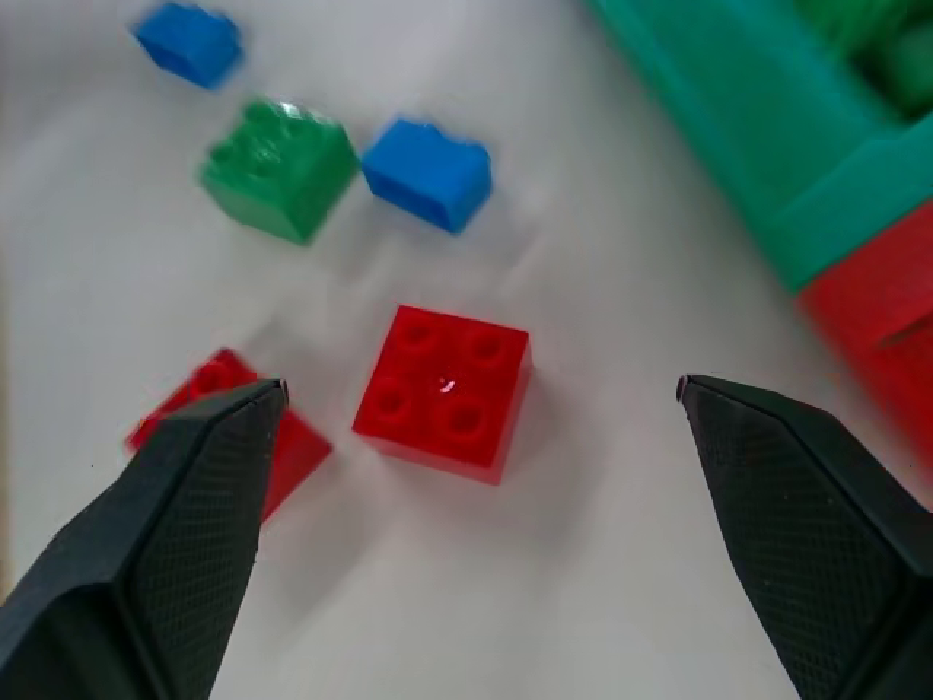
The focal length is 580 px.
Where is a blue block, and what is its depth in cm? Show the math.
Position in the image: (435, 175)
Edge pixels: (374, 144), (485, 198)
Span in the image = √((485 − 374)² + (198 − 144)²) = 123 px
Actual span ≈ 3.5 cm
Distance = focal length × actual span ÷ span in the image = 580 × 3.5 ÷ 123 = 16.5 cm
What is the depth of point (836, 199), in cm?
11.1
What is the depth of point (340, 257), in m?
0.17
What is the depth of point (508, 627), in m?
0.13
